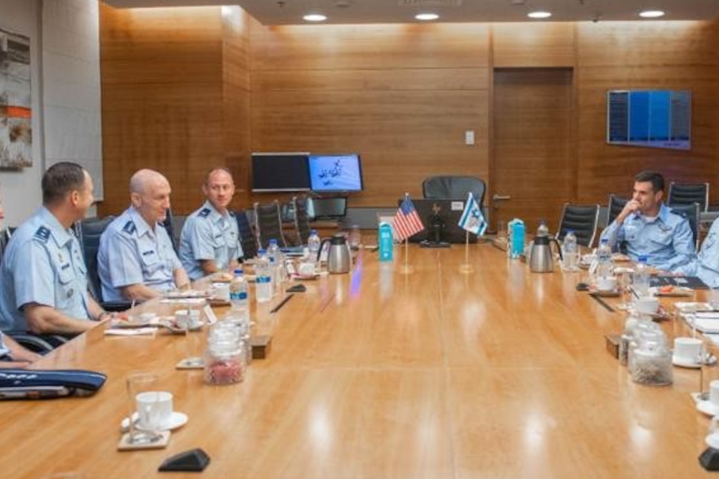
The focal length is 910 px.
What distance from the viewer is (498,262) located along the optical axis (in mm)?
5544

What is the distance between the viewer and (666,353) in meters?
2.39

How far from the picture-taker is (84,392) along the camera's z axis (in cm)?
241

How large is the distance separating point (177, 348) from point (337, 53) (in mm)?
7727

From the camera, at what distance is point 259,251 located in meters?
6.32

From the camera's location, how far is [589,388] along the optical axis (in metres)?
2.40

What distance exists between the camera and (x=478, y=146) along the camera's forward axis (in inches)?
404

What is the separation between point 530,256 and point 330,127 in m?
5.61

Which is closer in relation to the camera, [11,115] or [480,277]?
[480,277]

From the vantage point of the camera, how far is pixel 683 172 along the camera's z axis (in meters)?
10.1

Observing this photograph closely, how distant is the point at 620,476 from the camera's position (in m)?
1.73

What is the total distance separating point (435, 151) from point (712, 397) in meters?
8.27

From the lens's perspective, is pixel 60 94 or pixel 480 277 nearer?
pixel 480 277

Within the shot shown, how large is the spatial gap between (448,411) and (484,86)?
328 inches

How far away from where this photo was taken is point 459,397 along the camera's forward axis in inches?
92.6

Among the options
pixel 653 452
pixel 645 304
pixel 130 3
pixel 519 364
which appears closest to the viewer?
pixel 653 452

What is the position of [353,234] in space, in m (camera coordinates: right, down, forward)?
(-0.03, -0.04, 6.38)

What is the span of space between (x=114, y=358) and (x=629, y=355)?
158 cm

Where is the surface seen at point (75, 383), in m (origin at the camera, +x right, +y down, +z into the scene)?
(-0.73, 0.37, 2.39)

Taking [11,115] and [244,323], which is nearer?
[244,323]

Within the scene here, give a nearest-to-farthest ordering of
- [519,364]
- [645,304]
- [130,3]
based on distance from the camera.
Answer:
1. [519,364]
2. [645,304]
3. [130,3]

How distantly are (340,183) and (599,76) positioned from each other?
3119 mm

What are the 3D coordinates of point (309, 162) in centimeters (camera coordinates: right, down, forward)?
(-55, -85, 1009)
